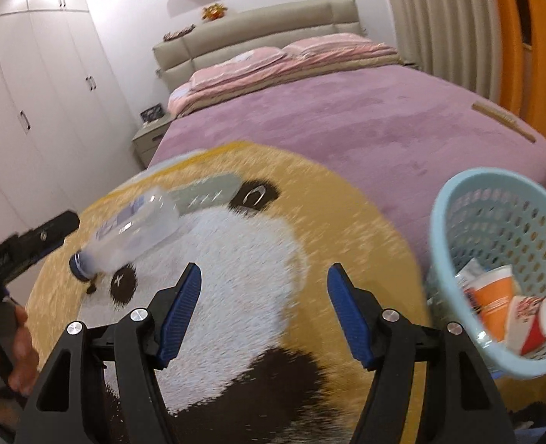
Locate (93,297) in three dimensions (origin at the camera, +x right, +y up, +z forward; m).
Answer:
(-0.214, -0.094, 0.214)

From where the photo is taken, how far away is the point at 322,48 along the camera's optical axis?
51.30 inches

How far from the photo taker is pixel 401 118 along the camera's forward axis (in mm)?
706

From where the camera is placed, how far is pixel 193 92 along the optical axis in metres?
1.33

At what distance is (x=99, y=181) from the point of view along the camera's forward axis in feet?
4.43

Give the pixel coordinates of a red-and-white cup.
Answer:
[532,319]

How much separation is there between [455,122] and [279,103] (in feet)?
2.64

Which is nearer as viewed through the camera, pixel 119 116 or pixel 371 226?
pixel 371 226

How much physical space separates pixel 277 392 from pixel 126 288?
18.7cm

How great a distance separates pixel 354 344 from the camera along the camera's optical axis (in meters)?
0.08

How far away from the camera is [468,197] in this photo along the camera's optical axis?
24.0 centimetres

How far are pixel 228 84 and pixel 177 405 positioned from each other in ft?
5.19

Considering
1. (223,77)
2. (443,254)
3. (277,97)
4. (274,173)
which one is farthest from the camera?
(223,77)

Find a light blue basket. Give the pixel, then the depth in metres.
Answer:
[455, 230], 0.275 metres

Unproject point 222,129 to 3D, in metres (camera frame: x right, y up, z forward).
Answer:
(-0.223, 0.407, 0.981)

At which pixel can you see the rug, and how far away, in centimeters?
[247,268], 19.7 centimeters

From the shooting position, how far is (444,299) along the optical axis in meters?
0.16

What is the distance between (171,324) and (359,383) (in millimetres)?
116

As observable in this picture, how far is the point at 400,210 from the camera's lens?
0.44 m

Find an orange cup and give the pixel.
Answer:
(494, 299)

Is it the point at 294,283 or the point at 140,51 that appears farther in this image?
the point at 140,51

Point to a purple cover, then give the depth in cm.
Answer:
(344, 122), 76.2 cm
